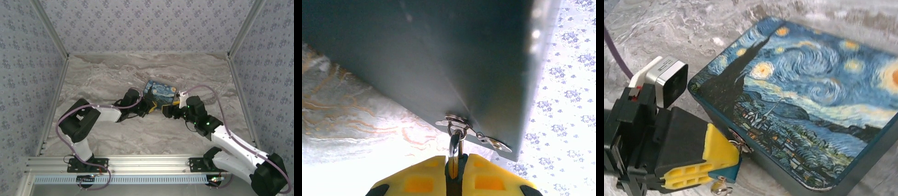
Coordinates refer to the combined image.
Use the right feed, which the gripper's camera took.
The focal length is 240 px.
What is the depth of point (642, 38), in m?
0.521
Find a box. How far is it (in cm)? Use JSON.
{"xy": [816, 98], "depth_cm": 19.4}
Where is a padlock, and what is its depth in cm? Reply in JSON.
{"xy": [730, 170], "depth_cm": 20.8}
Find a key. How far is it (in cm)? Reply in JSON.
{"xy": [721, 188], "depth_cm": 24.2}
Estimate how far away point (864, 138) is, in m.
0.163
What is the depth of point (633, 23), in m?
0.578
